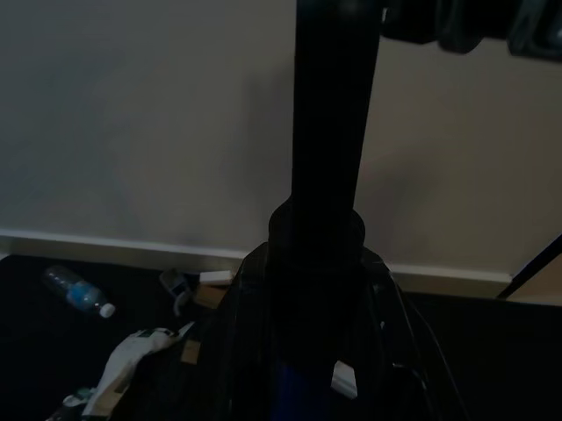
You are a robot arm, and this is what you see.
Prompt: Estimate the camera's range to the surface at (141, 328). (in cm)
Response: approximately 66.2cm

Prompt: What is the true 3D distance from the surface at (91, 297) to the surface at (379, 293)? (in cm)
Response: approximately 72.9cm

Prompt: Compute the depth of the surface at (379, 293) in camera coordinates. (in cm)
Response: approximately 7.3cm

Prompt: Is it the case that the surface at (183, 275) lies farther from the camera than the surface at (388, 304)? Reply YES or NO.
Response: YES

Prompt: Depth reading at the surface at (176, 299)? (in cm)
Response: approximately 68.7cm

